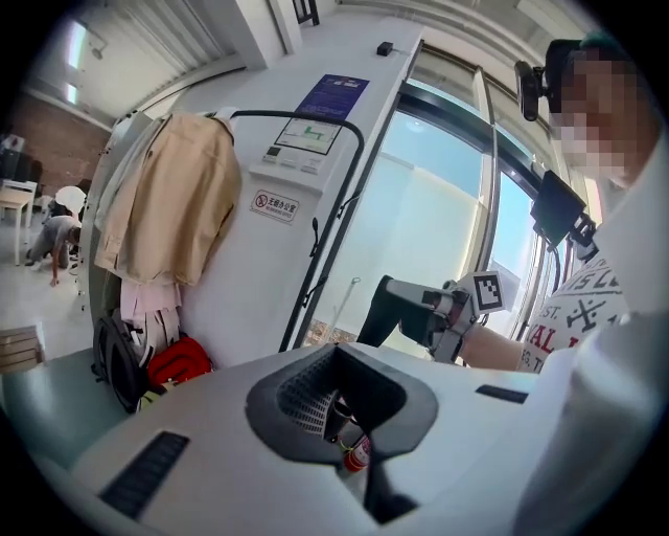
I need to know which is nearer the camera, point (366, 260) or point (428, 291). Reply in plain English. Comparing point (366, 260) and point (428, 291), the smaller distance from the camera belongs to point (428, 291).
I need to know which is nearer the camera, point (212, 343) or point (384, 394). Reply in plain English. Comparing point (212, 343) and point (384, 394), the smaller distance from the camera belongs to point (384, 394).
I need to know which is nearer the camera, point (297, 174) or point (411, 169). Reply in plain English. Comparing point (297, 174) and point (411, 169), the smaller distance from the camera belongs to point (297, 174).
